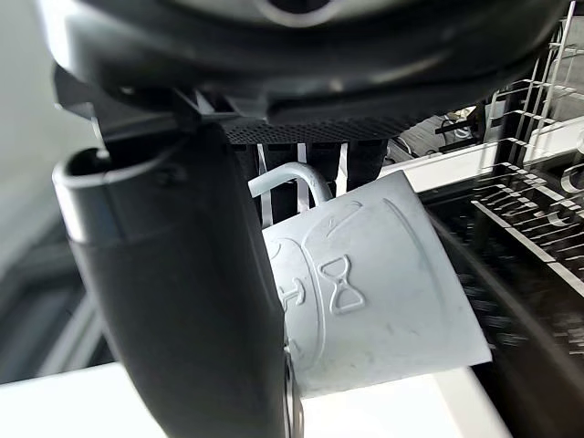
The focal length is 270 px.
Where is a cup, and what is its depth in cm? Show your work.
Position in the image: (384, 284)
Opposite edges: (350, 191), (396, 379)
Apparent size = √((396 - 350)² + (379 - 191)²) = 194 px
True size ≈ 6.2 cm
Depth = focal length × true size / apparent size = 270 × 6.2 / 194 = 8.6 cm
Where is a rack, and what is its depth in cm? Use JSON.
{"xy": [539, 210], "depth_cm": 48.4}
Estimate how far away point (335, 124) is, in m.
0.078
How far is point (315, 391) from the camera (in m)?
0.090
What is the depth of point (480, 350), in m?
0.079
